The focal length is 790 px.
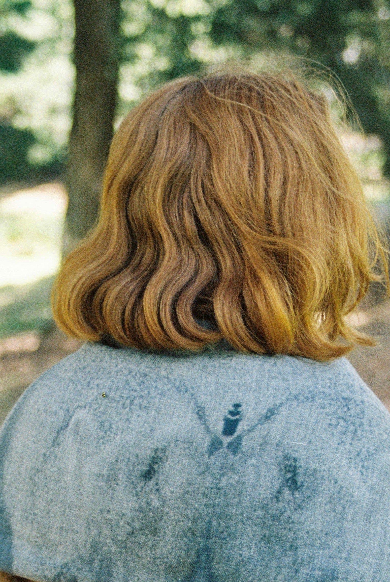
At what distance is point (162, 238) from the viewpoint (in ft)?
3.89

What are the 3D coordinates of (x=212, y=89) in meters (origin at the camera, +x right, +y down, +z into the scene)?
(0.03, -0.31, 1.25)

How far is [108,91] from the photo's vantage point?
28.8ft

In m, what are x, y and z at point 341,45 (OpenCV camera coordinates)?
(1.49, -2.51, 8.22)

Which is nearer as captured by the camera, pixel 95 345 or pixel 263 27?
pixel 95 345

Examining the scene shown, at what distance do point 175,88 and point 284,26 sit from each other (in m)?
6.79

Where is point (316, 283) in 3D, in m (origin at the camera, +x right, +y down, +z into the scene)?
(0.18, -0.01, 1.17)

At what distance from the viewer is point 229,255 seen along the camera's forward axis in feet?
3.80

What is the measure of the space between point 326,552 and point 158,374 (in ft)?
1.10

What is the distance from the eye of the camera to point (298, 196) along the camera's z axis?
118 cm

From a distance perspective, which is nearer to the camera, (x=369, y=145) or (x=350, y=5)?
(x=350, y=5)

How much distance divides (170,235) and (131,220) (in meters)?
0.10

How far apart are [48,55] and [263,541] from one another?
13.0m

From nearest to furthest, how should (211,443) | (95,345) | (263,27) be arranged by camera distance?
(211,443) < (95,345) < (263,27)

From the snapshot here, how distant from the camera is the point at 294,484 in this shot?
103 cm

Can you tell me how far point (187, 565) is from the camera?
3.45 feet

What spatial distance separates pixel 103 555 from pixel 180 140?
616mm

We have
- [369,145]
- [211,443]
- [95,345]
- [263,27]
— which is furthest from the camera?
[369,145]

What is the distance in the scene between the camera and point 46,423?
1180mm

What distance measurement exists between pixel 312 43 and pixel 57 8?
4442 millimetres

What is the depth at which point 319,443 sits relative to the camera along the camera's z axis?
104 centimetres

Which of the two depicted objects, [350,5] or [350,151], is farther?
[350,5]

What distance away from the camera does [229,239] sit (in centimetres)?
116
